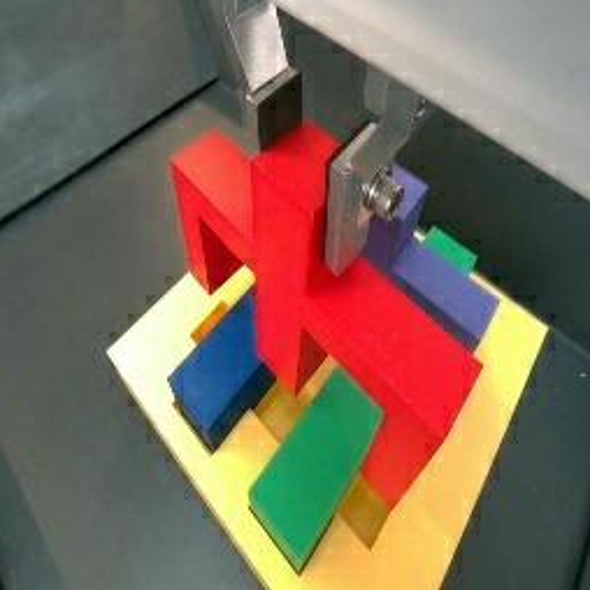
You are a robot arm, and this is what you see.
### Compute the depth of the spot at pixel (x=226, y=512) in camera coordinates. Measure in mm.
Roughly 208 millimeters from the viewpoint.

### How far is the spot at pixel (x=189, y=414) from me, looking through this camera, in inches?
The camera is 8.5 inches from the spot at pixel (x=189, y=414).

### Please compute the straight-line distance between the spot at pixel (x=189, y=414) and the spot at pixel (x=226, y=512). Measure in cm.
About 4.8 centimeters, straight-line.

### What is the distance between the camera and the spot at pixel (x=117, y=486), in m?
The spot at pixel (x=117, y=486) sits about 0.264 meters away.

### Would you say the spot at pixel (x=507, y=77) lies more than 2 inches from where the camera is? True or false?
True

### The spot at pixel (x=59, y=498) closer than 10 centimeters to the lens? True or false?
False

